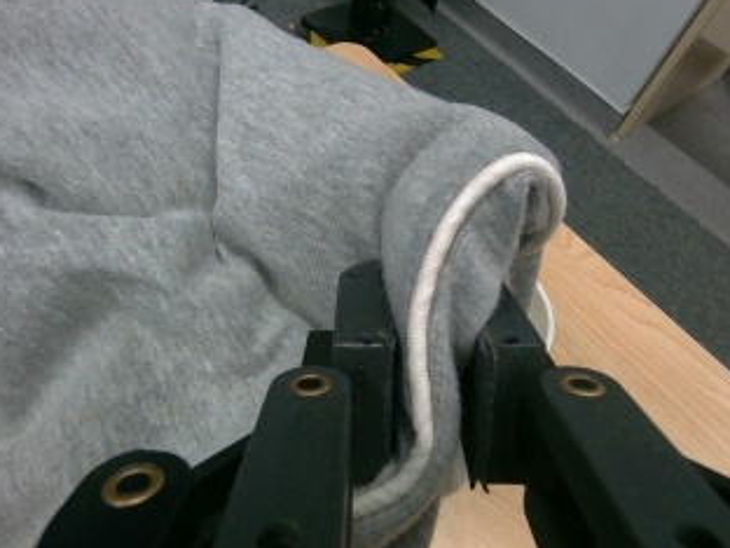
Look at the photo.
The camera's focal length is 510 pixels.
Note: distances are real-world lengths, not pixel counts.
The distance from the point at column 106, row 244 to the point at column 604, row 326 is 35cm.
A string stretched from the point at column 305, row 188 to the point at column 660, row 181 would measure 152cm.
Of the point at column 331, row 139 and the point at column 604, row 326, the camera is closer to the point at column 331, row 139.
